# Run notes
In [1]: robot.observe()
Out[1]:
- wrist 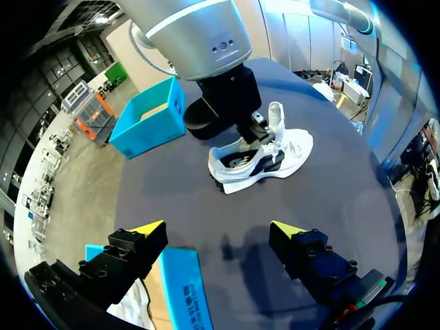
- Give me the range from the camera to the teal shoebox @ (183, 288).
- The depth is 19.0 centimeters.
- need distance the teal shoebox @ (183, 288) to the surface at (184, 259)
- That's roughly 6.5 centimeters.
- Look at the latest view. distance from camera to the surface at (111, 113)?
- Around 234.8 centimeters.
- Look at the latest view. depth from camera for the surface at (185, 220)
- Around 36.2 centimeters.
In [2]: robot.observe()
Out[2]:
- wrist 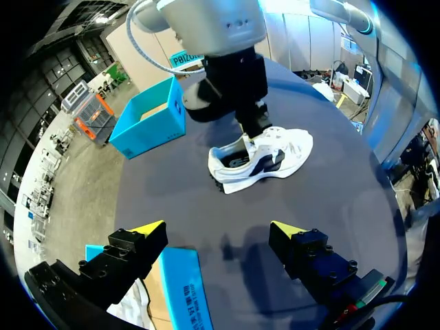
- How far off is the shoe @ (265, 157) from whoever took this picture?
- Somewhere near 30.2 centimeters.
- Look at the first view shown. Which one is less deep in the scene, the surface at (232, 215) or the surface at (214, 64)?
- The surface at (214, 64) is in front.
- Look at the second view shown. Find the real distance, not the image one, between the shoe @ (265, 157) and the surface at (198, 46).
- About 25.2 centimeters, straight-line.
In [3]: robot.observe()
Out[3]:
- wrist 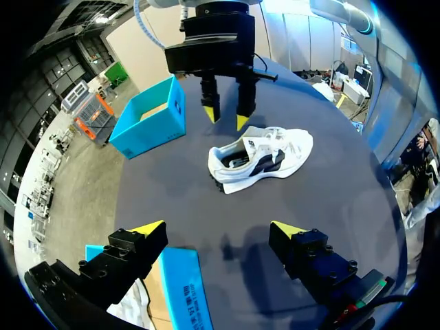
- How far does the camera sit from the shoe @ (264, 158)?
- The depth is 30.2 centimeters.
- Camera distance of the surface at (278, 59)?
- It's about 165.5 centimeters away.
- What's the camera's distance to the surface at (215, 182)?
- Estimated at 39.6 centimeters.
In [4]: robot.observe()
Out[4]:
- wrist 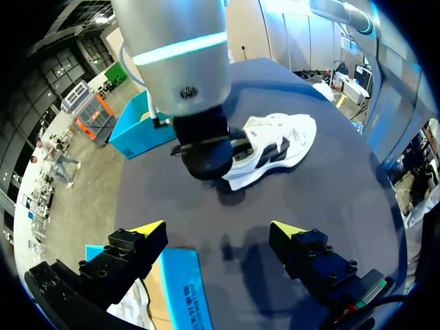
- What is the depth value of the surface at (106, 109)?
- It's 221.7 centimeters away.
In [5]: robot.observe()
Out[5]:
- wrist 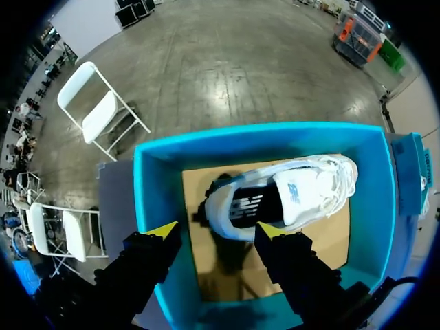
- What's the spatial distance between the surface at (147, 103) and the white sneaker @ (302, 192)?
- About 153.3 centimeters.
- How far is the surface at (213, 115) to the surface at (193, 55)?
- Straight line: 100.4 centimeters.
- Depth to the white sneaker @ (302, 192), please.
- I'd say 14.9 centimeters.
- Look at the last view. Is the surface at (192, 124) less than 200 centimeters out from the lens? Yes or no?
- Yes
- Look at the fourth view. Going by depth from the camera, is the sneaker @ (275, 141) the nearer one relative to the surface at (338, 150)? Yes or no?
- Yes
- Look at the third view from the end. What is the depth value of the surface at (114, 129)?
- Around 50.6 centimeters.
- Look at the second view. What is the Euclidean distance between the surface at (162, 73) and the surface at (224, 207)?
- I'd say 260.4 centimeters.
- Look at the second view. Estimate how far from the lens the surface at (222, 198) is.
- I'd say 36.9 centimeters.
